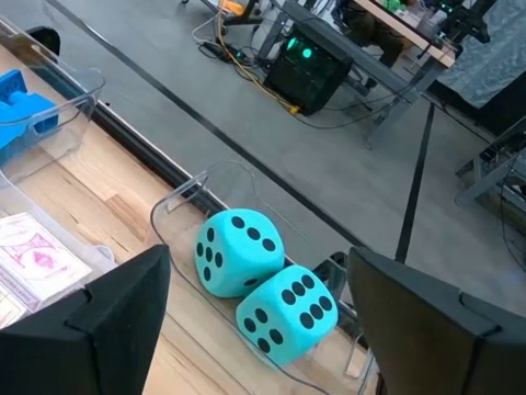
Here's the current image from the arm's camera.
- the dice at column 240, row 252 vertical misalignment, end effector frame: down 13 cm
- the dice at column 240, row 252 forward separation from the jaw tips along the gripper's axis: 24 cm
